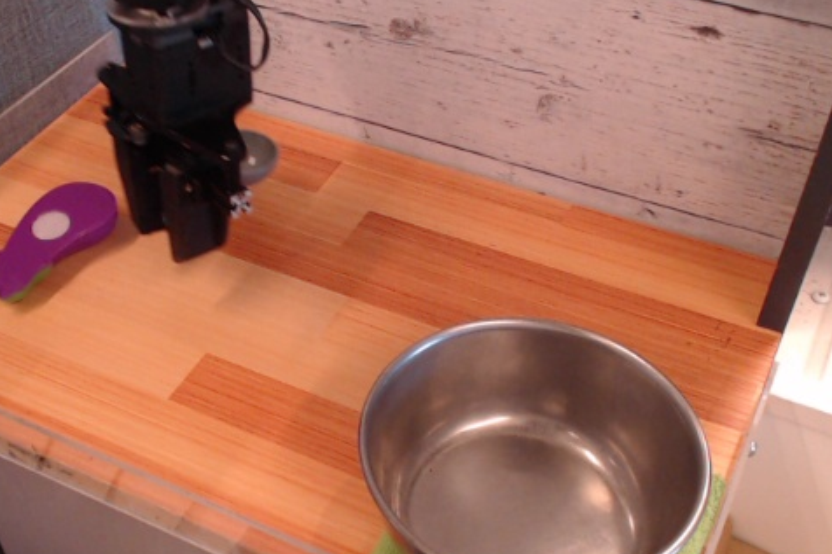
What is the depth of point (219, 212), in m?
0.46
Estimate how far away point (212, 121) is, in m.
0.43
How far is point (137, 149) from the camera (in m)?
0.46
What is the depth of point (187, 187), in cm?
43.4
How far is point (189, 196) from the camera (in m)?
0.44
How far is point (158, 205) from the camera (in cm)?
48.3
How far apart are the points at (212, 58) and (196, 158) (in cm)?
4.1
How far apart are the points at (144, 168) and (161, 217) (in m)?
0.03
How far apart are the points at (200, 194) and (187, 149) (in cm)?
1.9
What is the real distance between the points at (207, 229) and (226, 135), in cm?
5.6
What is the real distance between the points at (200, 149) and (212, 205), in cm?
3.2
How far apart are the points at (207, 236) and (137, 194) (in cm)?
3.8
